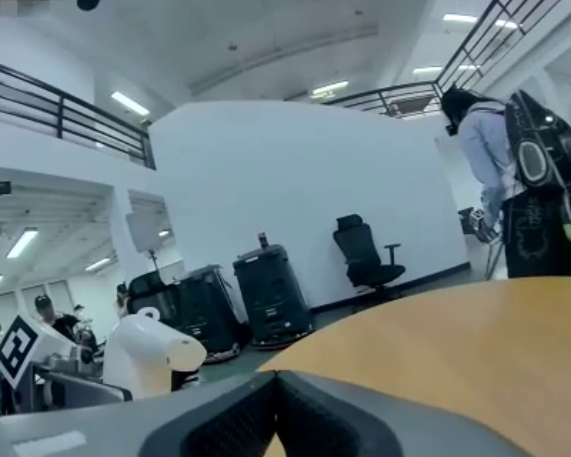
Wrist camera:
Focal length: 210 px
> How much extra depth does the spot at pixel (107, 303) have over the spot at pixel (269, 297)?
263 centimeters
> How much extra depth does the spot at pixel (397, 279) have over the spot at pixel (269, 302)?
46 centimeters
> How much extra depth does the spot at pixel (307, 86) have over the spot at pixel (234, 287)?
317 centimeters
